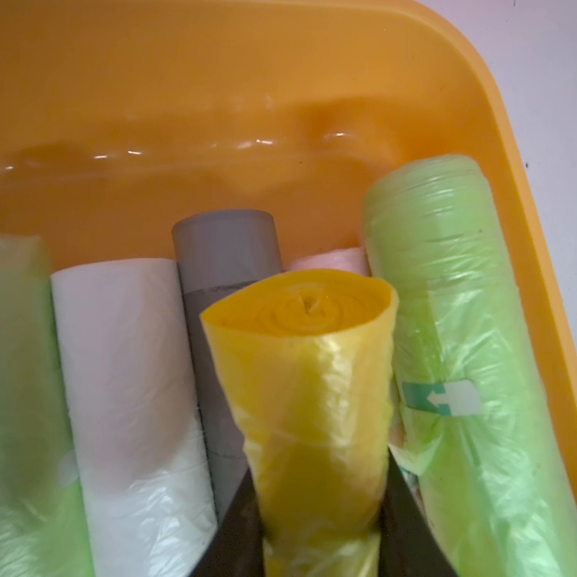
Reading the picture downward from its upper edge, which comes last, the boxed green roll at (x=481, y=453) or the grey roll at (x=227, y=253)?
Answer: the boxed green roll
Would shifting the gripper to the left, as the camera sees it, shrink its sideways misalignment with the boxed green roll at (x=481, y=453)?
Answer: no
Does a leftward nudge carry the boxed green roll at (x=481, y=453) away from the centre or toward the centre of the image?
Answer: toward the centre
